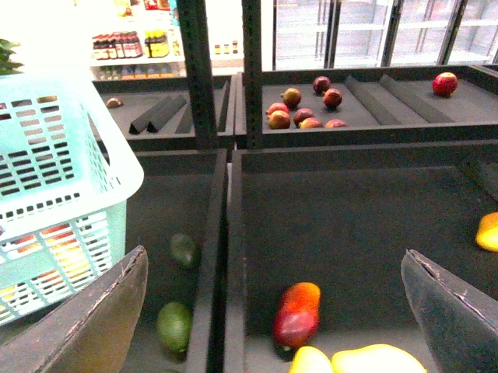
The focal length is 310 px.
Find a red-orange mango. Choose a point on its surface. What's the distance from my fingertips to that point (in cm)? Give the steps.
Where the fingertips would meet: at (273, 259), depth ≈ 10.0 cm
Red-orange mango: at (296, 314), depth ≈ 48.3 cm
Forward = object depth - fingertip depth = 48.3 - 10.0 = 38.3 cm
Right of the fingertips ≈ 6.6 cm
Down from the fingertips ≈ 17.2 cm
Total distance = √(forward² + right² + down²) = √(38.3² + 6.6² + 17.2²) = 42.5 cm
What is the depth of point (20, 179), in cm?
47.5
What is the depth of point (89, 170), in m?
0.49
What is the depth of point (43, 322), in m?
0.07
